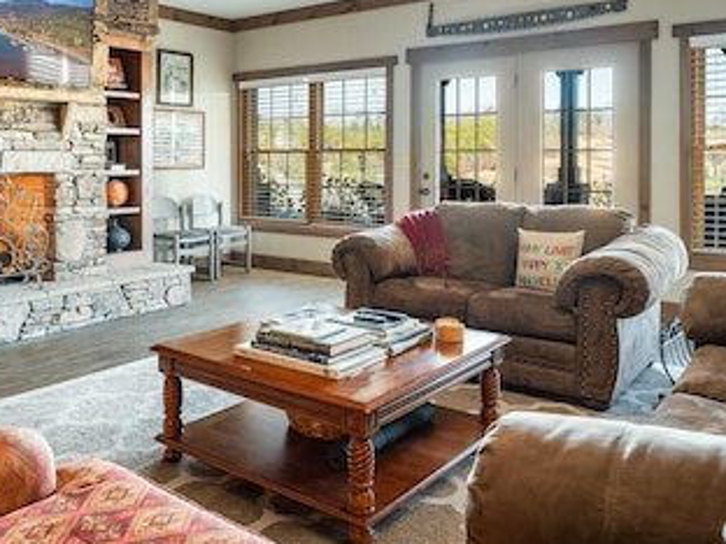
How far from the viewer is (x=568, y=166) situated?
5824mm

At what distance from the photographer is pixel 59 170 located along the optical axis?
496 centimetres

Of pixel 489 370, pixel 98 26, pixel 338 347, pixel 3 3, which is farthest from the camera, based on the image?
pixel 98 26

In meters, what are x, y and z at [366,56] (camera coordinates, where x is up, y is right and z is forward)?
(2.10, 0.02, 6.65)

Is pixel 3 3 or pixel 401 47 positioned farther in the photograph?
pixel 401 47

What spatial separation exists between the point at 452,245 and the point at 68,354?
2.44 m

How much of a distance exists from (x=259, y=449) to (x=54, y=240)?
3.14 meters

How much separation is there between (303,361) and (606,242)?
235 centimetres

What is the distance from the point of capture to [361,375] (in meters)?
2.49

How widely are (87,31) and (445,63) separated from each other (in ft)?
10.1

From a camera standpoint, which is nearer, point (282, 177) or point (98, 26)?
point (98, 26)

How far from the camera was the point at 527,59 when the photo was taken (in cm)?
583

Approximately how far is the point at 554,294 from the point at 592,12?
2.83 meters

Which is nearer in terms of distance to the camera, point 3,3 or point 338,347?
point 338,347

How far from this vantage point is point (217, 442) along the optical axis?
8.87 feet

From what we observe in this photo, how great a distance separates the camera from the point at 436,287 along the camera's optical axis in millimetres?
4082

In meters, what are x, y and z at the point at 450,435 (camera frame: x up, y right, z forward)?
(-0.63, 0.33, 2.88)

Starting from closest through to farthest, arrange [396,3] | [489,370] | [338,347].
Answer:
[338,347] → [489,370] → [396,3]

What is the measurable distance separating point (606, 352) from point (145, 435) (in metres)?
2.13

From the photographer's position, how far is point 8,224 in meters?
4.96

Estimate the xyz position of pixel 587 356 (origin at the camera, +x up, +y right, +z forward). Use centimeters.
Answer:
(-38, 105, 350)

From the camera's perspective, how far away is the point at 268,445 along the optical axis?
2695 mm

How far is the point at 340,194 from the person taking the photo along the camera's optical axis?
7199 millimetres
